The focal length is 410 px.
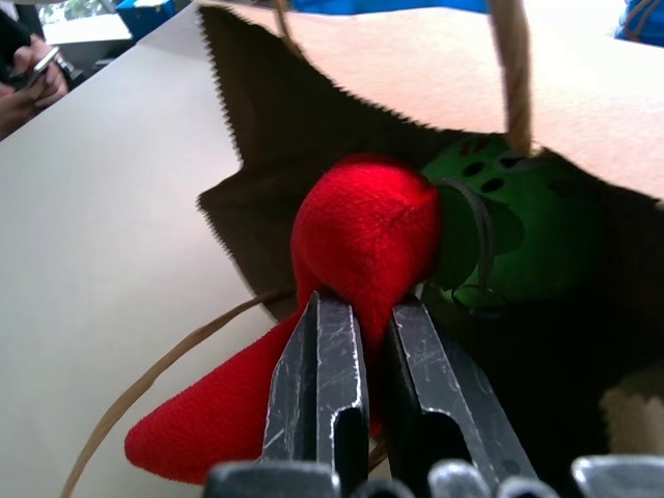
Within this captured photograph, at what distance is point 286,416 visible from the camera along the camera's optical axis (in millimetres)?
60

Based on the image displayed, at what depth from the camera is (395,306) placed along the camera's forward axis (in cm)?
7.7

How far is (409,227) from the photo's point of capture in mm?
81

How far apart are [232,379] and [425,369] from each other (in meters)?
0.056

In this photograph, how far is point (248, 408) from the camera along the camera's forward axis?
3.74 inches

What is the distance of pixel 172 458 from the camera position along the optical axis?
9.6 cm

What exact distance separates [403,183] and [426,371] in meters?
0.040

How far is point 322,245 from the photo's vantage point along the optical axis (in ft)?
0.273

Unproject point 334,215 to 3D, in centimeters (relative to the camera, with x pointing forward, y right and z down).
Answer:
(8.3, 0.2, -0.7)

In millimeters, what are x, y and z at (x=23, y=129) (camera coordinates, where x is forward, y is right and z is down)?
(610, -457, -181)

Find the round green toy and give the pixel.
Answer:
(524, 223)

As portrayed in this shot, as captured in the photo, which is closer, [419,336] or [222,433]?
[419,336]

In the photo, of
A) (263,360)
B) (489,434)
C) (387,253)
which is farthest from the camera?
(263,360)

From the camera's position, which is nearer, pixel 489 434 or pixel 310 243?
pixel 489 434

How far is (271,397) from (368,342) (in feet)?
0.068

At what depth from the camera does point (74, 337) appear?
293 mm

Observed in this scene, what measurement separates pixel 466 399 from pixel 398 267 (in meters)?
0.027

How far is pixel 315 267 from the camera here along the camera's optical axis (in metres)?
0.085
